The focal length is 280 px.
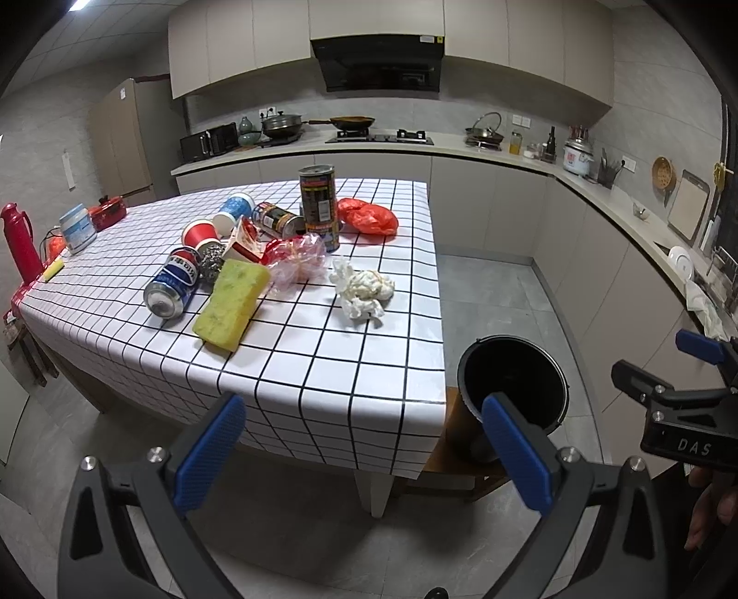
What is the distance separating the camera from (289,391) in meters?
0.24

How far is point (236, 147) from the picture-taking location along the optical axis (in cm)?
202.1

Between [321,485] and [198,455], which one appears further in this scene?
[321,485]

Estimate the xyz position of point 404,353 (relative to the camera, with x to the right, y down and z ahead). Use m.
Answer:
(0.045, 0.040, 0.278)

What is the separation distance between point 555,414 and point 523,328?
46.64 inches

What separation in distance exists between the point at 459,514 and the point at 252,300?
102.5cm

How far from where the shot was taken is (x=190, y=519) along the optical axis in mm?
748

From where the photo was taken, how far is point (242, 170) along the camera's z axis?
1784 mm

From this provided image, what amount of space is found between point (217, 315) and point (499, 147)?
7.258 feet

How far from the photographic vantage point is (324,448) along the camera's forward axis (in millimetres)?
297

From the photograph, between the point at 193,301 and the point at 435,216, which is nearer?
the point at 193,301

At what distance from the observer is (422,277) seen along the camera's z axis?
1.230 ft

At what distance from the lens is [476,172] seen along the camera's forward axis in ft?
5.08

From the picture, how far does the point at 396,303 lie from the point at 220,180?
2.17 m

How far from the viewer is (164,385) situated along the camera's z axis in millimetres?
282

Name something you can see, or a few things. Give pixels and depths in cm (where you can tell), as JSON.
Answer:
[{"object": "clear plastic bag", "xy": [297, 260]}, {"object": "red thermos", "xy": [18, 246]}, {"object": "orange-red bag", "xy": [369, 216], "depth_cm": 42.7}, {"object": "blue soda can", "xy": [175, 282], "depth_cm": 30.1}, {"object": "yellow sponge", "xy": [233, 304], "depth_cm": 28.1}, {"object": "white tub", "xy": [78, 228]}]

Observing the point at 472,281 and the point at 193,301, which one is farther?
the point at 472,281

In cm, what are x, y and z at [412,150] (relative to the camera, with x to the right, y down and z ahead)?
(33.2, -103.3, 155.4)
